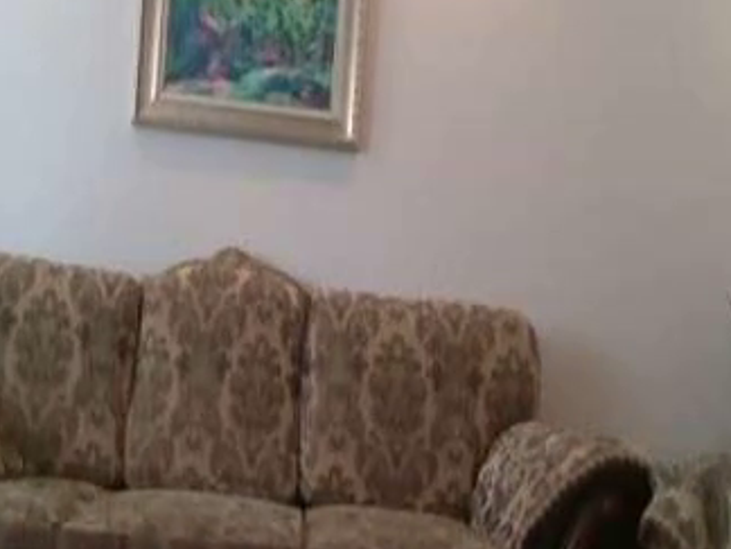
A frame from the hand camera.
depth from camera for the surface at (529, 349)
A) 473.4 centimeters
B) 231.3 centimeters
B
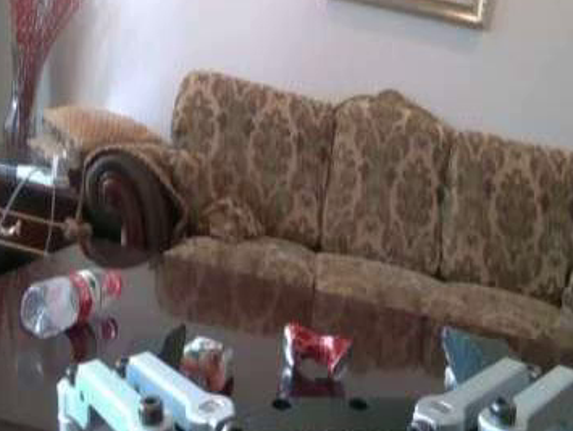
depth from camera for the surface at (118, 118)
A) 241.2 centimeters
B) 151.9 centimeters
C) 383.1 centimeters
A
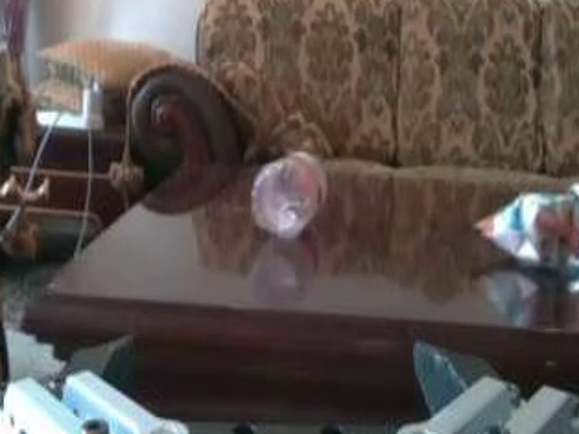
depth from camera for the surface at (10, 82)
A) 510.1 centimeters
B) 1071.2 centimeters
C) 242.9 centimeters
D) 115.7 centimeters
D
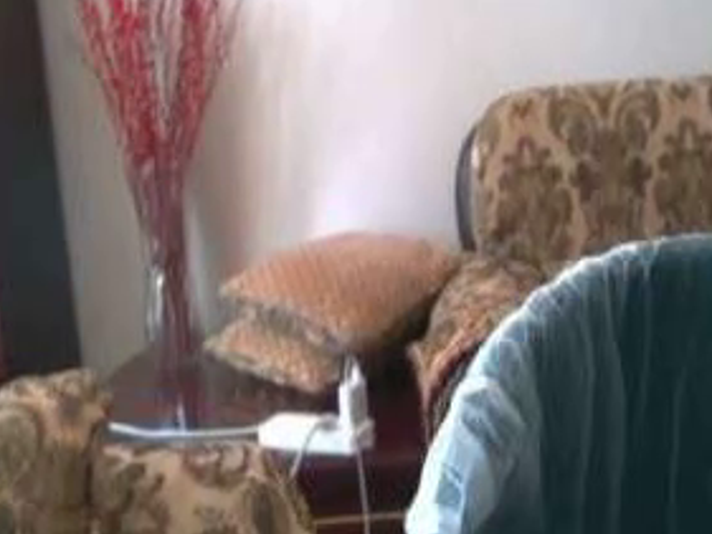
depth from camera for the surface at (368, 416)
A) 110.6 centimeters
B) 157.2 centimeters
B
